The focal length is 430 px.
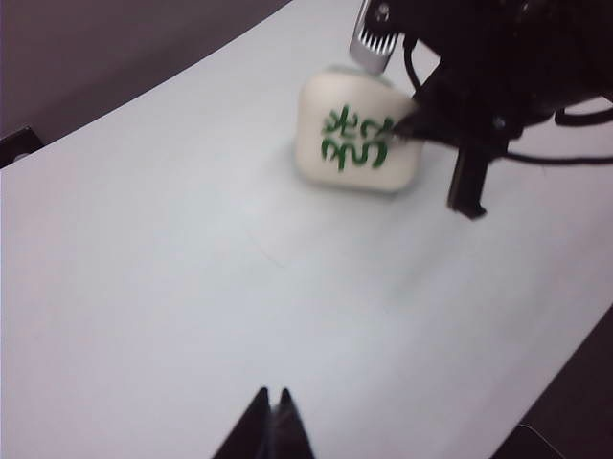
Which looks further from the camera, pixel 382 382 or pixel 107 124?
pixel 107 124

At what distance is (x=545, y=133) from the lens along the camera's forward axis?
16.64 inches

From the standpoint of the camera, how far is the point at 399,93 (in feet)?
1.05

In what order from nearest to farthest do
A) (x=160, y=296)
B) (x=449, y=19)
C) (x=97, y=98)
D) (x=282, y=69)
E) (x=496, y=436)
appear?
(x=449, y=19) → (x=496, y=436) → (x=160, y=296) → (x=282, y=69) → (x=97, y=98)

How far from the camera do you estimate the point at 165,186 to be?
386mm

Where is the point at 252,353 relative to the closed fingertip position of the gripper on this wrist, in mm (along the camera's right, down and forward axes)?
(-36, 52, 225)

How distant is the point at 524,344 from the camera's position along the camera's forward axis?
0.33 m

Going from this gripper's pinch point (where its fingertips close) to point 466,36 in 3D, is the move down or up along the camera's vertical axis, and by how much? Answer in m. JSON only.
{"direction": "up", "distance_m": 0.139}

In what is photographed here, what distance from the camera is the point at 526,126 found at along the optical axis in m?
0.25

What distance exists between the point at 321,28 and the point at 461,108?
0.963 ft

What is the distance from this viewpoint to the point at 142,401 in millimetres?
303

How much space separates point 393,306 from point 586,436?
2.798 ft

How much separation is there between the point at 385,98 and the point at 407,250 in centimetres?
12.3

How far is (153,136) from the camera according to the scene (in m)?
0.41

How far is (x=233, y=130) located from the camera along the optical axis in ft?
1.37

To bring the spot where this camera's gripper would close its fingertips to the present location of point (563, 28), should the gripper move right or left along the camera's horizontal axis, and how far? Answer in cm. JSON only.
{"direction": "right", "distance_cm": 12.5}

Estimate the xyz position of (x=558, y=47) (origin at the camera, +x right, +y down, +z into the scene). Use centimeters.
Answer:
(11.5, -8.7, 20.6)

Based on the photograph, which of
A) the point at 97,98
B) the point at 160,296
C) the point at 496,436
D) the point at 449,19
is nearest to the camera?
the point at 449,19

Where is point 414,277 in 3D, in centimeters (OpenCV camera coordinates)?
(8.0, 3.8, 34.9)

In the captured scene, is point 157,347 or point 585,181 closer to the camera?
point 157,347

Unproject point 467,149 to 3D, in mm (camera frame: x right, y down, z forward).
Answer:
(87, -46, 247)

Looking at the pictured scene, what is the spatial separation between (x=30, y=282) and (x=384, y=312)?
10.92 inches

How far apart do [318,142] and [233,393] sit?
0.20m

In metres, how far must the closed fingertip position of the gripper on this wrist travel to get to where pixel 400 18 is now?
0.21

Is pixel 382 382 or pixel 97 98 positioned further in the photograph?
pixel 97 98

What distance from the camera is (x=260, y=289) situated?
34.3 cm

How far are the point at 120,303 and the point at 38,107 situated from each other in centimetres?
56.1
